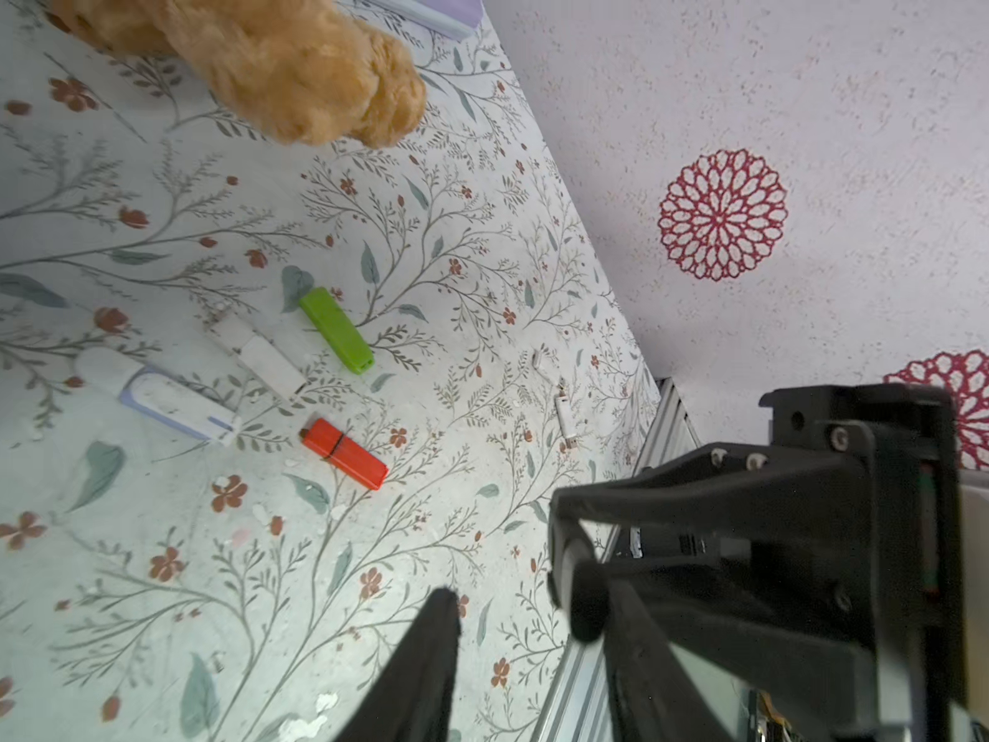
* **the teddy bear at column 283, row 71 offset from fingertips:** 5 inches left, 5 inches up, 6 inches forward.
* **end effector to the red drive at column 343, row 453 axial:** 6 inches.
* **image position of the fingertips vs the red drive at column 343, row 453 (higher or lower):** Lower.
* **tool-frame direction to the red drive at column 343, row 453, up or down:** Down.
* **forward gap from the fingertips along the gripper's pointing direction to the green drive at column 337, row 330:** 8 inches.
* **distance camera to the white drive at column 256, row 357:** 10 inches.
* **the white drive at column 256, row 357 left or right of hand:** Left.
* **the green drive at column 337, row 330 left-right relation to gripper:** Left.
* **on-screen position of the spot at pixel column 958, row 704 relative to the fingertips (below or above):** Below.
